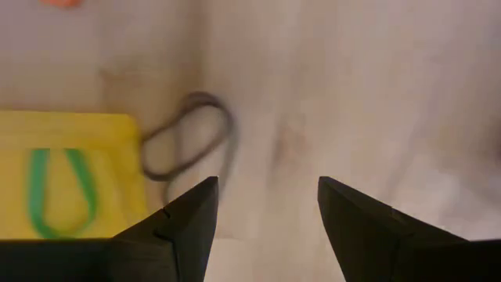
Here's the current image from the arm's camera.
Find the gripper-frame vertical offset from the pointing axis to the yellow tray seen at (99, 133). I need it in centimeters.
1.4 cm up
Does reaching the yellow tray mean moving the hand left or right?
left
